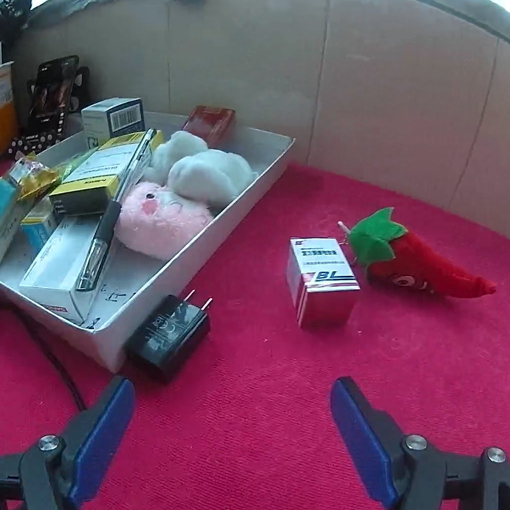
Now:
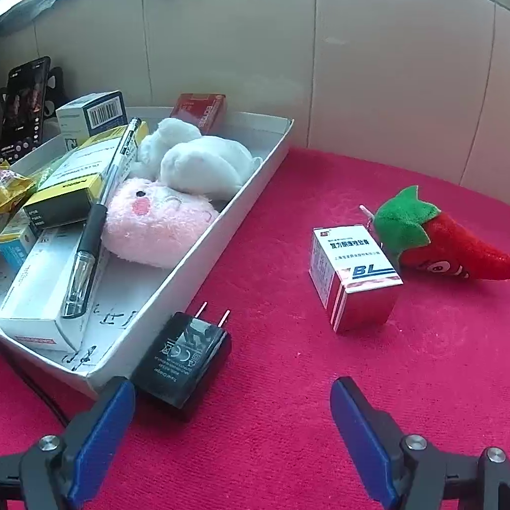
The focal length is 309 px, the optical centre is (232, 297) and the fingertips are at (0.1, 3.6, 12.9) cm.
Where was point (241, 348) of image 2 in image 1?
[218, 329]
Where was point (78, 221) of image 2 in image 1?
[95, 213]
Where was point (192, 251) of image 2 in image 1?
[185, 248]
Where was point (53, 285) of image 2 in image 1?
[71, 264]
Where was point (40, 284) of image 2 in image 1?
[59, 261]
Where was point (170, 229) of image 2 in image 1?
[171, 227]
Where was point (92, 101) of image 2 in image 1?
[115, 106]
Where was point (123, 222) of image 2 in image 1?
[133, 218]
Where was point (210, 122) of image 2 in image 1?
[219, 134]
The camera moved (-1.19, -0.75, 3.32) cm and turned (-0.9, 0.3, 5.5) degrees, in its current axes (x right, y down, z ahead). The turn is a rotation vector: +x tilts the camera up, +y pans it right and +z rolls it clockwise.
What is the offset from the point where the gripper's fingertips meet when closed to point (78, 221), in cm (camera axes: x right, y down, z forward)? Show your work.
Match in image 1: (95, 213)
Lens distortion: too large to triangulate
Estimated depth ≈ 17.5 cm
Right of the camera ≈ -9.8 cm
Down from the camera ≈ -4.8 cm
From the fingertips = (right, down, depth) − fingertips = (-9.8, -4.8, 17.5) − (0.1, 3.6, 12.9) = (-9.9, -8.4, 4.6) cm
If I closed now, would that point be between the fingertips? no
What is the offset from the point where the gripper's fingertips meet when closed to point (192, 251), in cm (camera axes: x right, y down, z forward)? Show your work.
Match in image 1: (185, 248)
Lens distortion: small
Corrected for the turn = (185, 248) rotated by (0.9, -0.3, -5.5) degrees = (178, 248)
Disparity in x = 178 − 192 = -14 px
Pixels from centre = 178 − 232 = -54 px
Depth = (focal length × move right − pixels from centre × move ahead) / disparity = (309 × (-1.19) − (-54) × 3.32) / (-14) = (-367.71 − (-179.28)) / (-14) = -188.43 / (-14) = 13.5 cm
Right of the camera = (x − centre x) × depth / focal length = (192 − 232) × 13.5 / 309 = -1.7 cm
Down from the camera = (y − centre y) × depth / focal length = (251 − 297) × 13.5 / 309 = -2.0 cm
From the fingertips = (right, down, depth) − fingertips = (-1.7, -2.0, 13.5) − (0.1, 3.6, 12.9) = (-1.8, -5.6, 0.6) cm
If I closed now, would that point be between the fingertips? no
